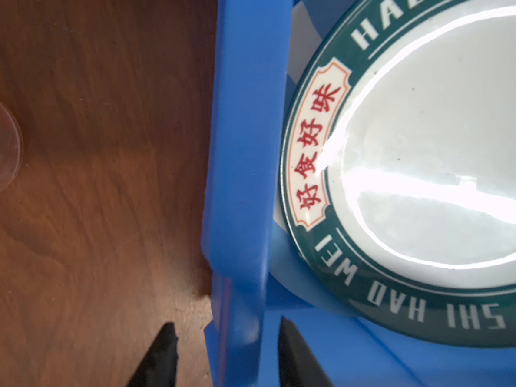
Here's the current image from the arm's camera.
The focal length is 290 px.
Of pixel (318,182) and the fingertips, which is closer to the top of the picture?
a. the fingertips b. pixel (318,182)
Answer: b
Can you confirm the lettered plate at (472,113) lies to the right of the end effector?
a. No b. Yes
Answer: b
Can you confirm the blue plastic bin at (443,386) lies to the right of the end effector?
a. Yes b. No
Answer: a
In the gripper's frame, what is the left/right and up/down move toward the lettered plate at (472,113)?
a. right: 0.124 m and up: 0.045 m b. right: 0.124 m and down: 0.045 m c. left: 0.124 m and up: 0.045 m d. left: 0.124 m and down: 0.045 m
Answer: a
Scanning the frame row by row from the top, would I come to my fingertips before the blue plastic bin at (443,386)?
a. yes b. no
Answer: a
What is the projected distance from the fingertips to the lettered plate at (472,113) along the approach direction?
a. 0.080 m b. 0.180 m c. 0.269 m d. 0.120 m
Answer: a
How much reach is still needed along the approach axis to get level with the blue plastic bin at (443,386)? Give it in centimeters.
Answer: 2.0 cm
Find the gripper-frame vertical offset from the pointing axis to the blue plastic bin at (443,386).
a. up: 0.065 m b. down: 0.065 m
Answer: b
